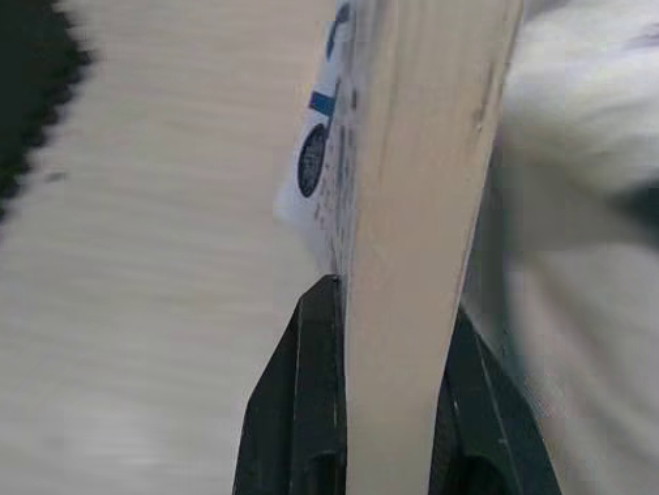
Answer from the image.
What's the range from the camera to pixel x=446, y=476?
Around 6.8 cm.
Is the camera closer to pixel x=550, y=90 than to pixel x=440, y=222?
No.
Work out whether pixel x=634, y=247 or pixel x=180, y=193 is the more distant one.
Pixel x=180, y=193.
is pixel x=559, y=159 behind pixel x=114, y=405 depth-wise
No.
